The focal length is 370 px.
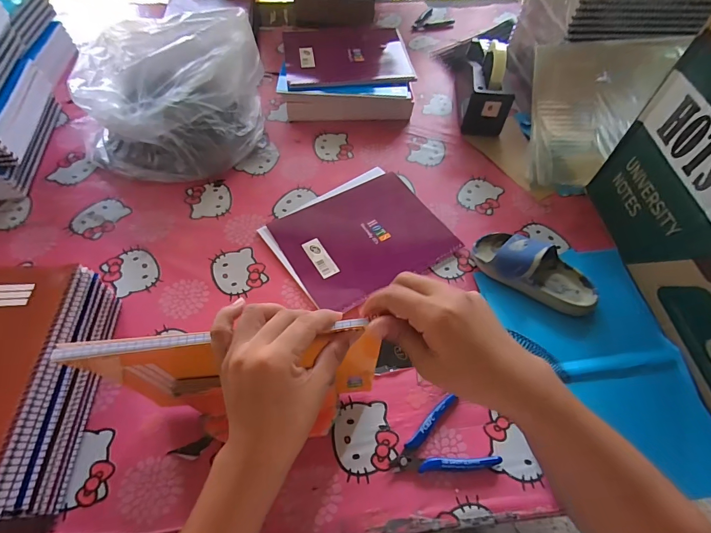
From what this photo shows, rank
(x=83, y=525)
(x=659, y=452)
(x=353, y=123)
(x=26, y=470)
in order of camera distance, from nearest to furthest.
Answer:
(x=26, y=470), (x=83, y=525), (x=659, y=452), (x=353, y=123)

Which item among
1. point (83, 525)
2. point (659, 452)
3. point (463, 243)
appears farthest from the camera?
point (463, 243)

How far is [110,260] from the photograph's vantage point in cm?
56.1

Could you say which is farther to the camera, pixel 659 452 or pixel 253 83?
pixel 253 83

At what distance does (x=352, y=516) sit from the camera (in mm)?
398

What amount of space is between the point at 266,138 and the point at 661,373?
2.347 ft

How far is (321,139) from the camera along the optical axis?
0.73m

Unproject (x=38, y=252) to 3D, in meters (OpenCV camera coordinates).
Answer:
(-0.483, -0.021, 0.571)

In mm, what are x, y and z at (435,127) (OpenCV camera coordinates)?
(163, -283, 762)

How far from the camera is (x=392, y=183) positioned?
666mm

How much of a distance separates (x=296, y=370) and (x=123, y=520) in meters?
0.31

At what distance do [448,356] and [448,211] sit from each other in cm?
43.5

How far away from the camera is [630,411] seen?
47.1cm

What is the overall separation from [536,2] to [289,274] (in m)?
0.74

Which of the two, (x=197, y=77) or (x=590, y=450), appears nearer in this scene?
(x=590, y=450)

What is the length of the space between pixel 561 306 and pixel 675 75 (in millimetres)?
336

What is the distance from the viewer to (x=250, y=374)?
24.3 centimetres

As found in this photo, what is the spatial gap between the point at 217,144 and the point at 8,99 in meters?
0.32

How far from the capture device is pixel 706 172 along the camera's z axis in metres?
0.45

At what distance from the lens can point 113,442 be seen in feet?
1.41

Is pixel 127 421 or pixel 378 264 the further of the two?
pixel 378 264

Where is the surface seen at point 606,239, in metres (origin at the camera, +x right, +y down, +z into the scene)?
(0.398, -0.043, 0.594)

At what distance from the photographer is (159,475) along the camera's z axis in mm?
415
